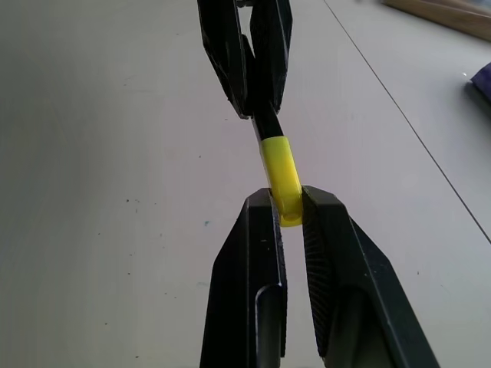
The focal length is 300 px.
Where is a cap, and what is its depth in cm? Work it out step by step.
Location: (278, 164)
Edges: (269, 185), (299, 177)
Size in the image = √((299 − 269)² + (185 − 177)²) = 31 px
Physical size ≈ 1.0 cm
Depth = focal length × physical size / size in the image = 300 × 1.0 / 31 = 9.7 cm
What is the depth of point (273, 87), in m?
0.118
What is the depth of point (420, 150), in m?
0.295
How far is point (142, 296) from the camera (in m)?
0.170
